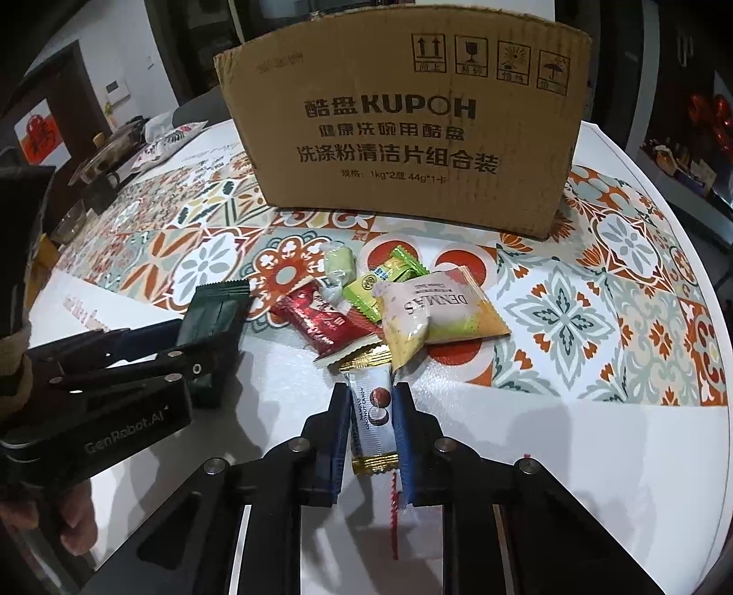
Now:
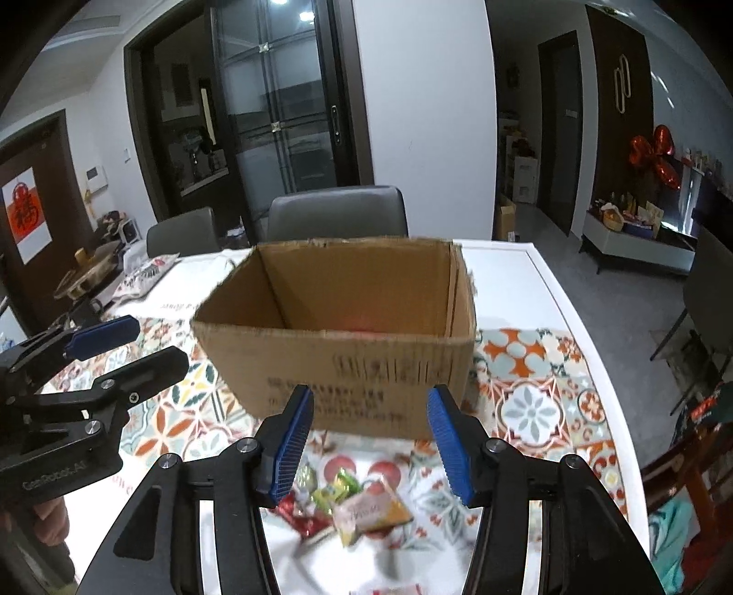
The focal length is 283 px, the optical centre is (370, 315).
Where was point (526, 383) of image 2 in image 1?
[616, 214]
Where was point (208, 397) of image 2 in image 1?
[221, 206]
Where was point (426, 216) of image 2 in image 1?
hidden
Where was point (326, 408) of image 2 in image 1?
[385, 149]
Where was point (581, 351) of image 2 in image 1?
[662, 213]
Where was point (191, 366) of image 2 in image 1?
[208, 188]
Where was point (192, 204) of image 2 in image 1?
hidden
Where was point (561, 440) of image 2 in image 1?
[664, 282]
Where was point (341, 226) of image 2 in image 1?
hidden
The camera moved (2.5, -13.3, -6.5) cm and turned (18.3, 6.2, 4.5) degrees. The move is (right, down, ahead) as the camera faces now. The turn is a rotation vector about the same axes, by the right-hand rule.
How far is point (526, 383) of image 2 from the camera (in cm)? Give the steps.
Same point in image 1: (616, 214)
Lens distortion: too large to triangulate
Depth ≈ 30.0 cm
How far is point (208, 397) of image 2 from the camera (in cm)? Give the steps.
Same point in image 1: (221, 206)
Lens distortion: too large to triangulate
Depth ≈ 33.3 cm
